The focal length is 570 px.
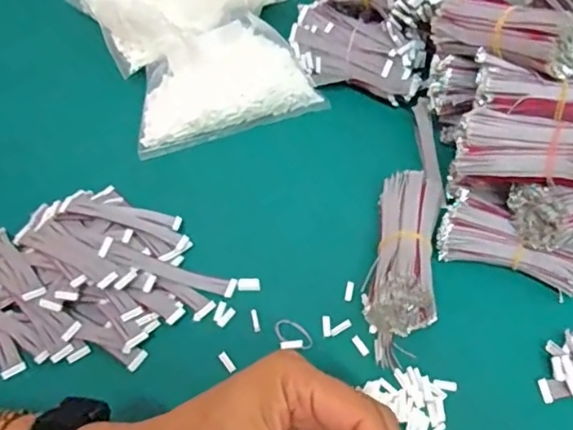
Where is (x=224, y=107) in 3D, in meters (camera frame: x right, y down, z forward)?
(-0.048, -0.084, 0.464)

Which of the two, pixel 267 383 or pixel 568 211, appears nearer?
pixel 267 383

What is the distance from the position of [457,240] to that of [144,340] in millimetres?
208

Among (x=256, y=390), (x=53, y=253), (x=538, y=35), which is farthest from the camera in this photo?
(x=53, y=253)

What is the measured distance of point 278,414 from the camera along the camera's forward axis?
23.0 cm

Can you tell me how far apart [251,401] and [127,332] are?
154 mm

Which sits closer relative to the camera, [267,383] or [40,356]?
[267,383]

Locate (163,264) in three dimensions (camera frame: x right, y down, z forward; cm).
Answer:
(-8.1, 3.4, 39.1)

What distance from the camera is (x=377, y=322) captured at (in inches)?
13.74

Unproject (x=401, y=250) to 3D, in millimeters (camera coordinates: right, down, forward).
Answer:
(71, 22, 344)

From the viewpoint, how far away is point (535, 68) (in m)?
0.342

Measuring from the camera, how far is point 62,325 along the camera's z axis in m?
0.368

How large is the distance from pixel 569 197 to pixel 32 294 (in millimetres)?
333

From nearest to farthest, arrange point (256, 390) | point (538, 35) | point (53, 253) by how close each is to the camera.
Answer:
point (256, 390) → point (538, 35) → point (53, 253)

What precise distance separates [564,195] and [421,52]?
0.194 metres

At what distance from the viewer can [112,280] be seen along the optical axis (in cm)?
37.1

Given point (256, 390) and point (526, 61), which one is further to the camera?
point (526, 61)

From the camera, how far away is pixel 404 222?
360 millimetres

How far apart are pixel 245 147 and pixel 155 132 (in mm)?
440

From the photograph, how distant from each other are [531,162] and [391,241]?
9.6 centimetres

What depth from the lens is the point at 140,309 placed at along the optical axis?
36.8cm

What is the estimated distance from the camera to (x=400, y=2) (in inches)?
16.88

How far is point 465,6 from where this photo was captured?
0.380 m
